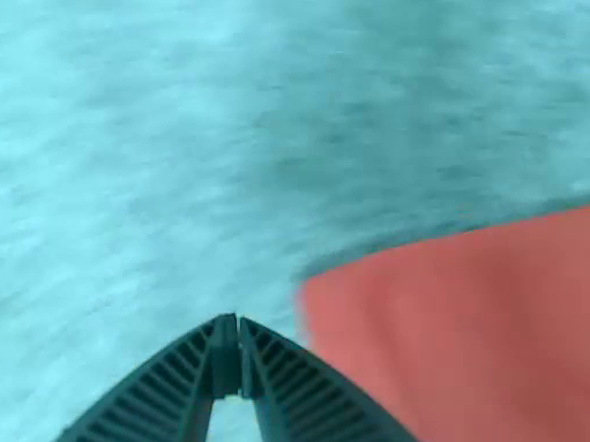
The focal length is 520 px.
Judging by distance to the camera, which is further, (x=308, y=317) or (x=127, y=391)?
(x=308, y=317)

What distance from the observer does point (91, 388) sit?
186 mm

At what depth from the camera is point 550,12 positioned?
170 millimetres

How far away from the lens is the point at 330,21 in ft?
0.578

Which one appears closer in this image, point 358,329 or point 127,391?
point 127,391

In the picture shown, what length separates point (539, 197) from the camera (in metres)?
0.172

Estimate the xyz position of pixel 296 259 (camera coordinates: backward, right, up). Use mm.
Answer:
(-179, 0, -13)

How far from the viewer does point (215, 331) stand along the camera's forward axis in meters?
0.121

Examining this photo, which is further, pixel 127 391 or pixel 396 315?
pixel 396 315

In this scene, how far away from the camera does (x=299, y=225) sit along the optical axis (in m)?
0.179

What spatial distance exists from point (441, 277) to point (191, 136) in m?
0.097

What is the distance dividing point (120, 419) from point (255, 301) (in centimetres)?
9.3

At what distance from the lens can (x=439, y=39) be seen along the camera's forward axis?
17.3 cm

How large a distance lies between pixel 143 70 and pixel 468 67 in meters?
0.109

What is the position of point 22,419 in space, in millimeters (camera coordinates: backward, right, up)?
(-190, -103, -75)

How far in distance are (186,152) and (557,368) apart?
140mm

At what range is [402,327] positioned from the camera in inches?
6.76

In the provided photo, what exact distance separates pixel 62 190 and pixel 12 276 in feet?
0.125

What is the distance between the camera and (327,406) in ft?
0.310

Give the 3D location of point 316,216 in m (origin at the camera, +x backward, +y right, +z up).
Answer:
(-0.178, 0.007, 0.002)

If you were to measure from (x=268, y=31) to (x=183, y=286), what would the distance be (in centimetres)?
9.2
